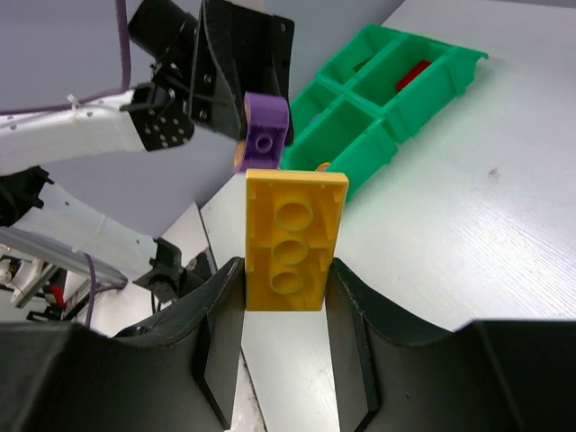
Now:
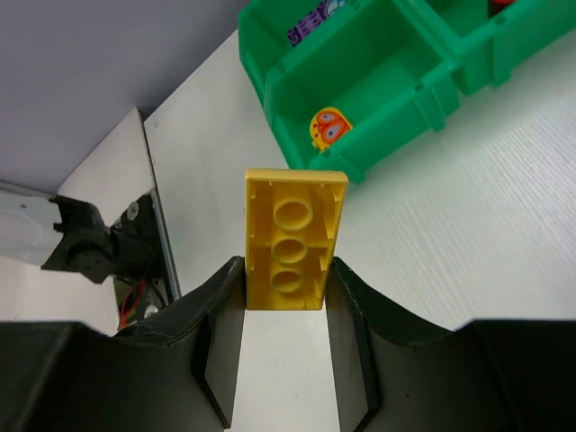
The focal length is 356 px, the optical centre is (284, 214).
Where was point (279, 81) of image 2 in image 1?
[293, 150]
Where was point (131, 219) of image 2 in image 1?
[190, 270]
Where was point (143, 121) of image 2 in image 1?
[200, 209]
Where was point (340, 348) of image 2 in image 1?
on the gripper
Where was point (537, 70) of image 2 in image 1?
[434, 125]
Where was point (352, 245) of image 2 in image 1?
[347, 237]
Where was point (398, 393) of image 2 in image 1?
on the gripper
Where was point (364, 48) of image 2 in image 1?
[341, 130]
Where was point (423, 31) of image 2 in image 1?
[365, 109]
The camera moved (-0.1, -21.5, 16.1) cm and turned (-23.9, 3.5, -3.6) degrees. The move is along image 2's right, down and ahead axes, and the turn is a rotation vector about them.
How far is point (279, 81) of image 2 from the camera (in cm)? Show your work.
In image 1: (293, 150)
Lens distortion: small
Without the rotation = (293, 150) rotated by (23.9, -3.5, 3.6) degrees = (281, -27)
Disparity in y = -27 - 81 = -108 px
Pixels from centre = -27 - 214 = -241 px
Depth = (focal length × move down - pixels from centre × move ahead) / disparity = (356 × (-21.5) - (-241) × 16.1) / (-108) = (-7654 - (-3880.1)) / (-108) = -3773.9 / (-108) = 34.9 cm
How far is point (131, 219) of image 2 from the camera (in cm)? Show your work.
In image 1: (190, 270)
Lens distortion: small
Without the rotation = (190, 270) rotated by (23.9, -3.5, 3.6) degrees = (165, 111)
Disparity in y = 111 - 219 = -108 px
Pixels from centre = 111 - 214 = -103 px
Depth = (focal length × move down - pixels from centre × move ahead) / disparity = (356 × (-21.5) - (-103) × 16.1) / (-108) = (-7654 - (-1658.3)) / (-108) = -5995.7 / (-108) = 55.5 cm
